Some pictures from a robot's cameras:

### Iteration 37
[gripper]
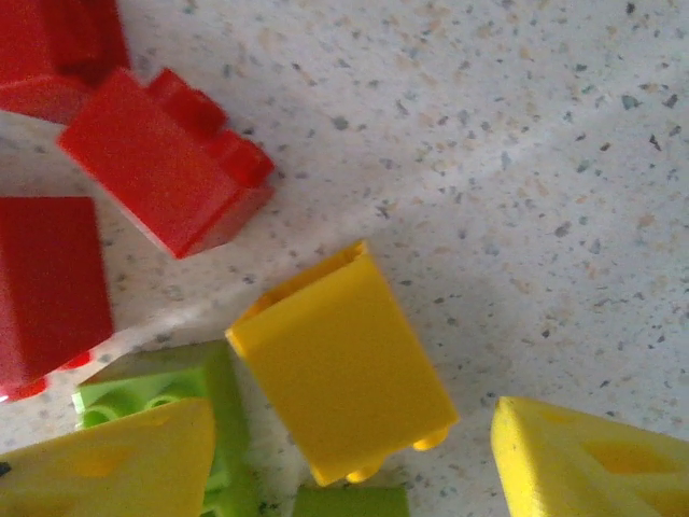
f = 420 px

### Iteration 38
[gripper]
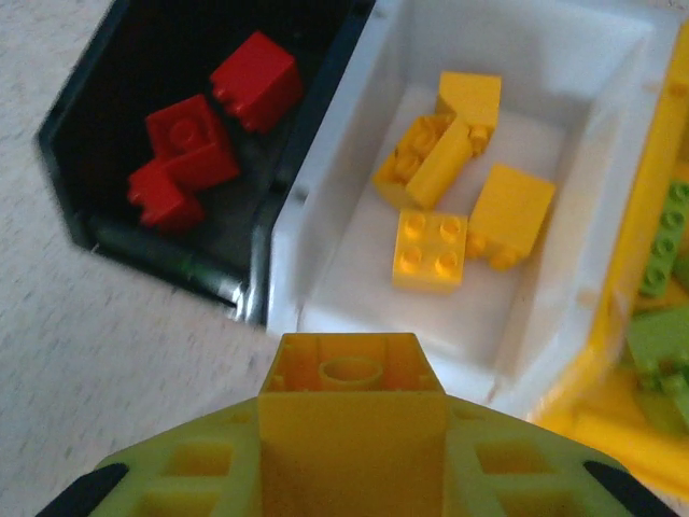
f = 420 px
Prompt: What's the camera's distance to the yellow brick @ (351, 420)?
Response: 0.068 m or so.

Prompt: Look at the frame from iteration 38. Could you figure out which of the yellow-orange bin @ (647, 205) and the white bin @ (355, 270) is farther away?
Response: Looks like the white bin.

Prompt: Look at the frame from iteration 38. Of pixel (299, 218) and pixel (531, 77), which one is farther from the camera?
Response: Probably pixel (531, 77).

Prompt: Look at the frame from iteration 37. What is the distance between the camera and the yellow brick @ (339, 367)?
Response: Depth: 0.082 m.

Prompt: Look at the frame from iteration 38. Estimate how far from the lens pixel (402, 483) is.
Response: About 0.071 m.

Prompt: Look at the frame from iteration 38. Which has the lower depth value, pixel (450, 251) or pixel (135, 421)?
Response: It looks like pixel (450, 251) is nearer.

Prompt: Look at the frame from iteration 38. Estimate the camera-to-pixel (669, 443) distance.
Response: It's about 0.164 m away.

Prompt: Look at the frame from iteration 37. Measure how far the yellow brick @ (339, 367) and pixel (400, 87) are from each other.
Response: Close to 0.069 m.

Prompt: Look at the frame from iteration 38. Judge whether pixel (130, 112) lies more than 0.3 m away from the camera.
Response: nope

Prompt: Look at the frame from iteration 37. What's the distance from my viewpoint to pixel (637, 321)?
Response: It's about 0.111 m away.

